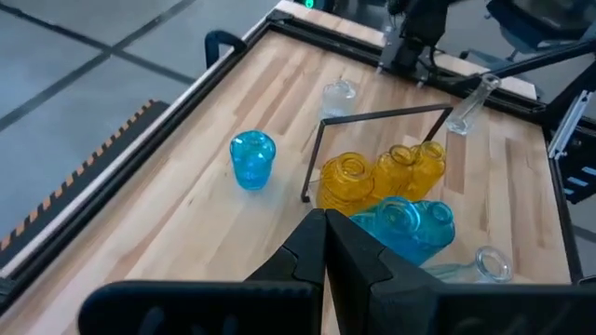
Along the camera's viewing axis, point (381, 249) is 7.2 centimetres out.
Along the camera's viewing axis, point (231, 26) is 241.6 centimetres out.
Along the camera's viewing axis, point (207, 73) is 65.2 centimetres out.
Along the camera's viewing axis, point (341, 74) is 73.4 centimetres out.
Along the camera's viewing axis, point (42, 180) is 138.8 centimetres out.
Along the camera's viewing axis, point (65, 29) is 208.4 centimetres out.
